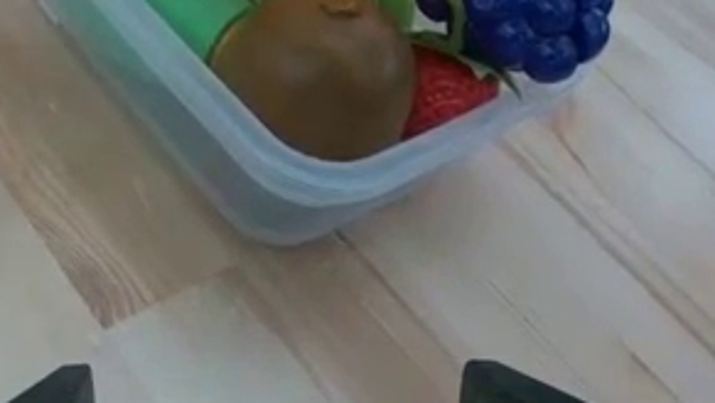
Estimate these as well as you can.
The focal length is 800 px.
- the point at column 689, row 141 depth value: 333 mm
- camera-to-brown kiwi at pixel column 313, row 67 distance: 189 mm
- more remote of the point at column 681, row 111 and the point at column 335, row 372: The point at column 681, row 111
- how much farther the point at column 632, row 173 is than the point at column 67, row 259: 105 mm
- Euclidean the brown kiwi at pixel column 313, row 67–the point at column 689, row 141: 197 mm
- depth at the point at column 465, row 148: 209 mm
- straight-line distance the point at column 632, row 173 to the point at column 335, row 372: 150 mm
